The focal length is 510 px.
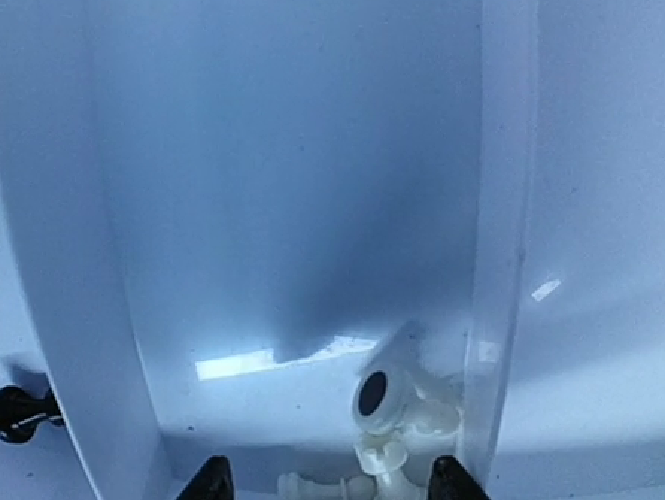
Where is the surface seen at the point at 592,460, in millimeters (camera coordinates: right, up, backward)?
(69, -57, -115)

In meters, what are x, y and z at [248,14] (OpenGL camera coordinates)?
(-0.015, 0.043, -0.085)

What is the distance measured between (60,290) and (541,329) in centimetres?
9.9

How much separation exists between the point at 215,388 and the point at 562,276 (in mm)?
83

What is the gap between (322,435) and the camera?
0.120 metres

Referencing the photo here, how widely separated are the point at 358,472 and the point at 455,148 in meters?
0.085

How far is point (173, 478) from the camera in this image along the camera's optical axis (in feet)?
0.439

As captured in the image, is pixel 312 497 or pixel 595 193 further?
pixel 312 497

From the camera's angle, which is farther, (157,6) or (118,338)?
(118,338)

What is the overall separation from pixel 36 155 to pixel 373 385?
0.080 metres

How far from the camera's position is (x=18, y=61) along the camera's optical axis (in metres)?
0.071

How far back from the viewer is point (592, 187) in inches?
3.51

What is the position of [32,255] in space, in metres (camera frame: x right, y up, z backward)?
(-0.054, -0.002, -0.080)

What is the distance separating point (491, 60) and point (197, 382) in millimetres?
97

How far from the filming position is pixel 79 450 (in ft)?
0.302

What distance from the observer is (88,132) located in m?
0.094

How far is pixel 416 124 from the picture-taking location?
0.090 metres

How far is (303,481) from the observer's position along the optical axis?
12.1 cm

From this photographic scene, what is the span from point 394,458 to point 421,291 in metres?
0.042

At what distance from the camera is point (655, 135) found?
8.4cm

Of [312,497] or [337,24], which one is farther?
[312,497]
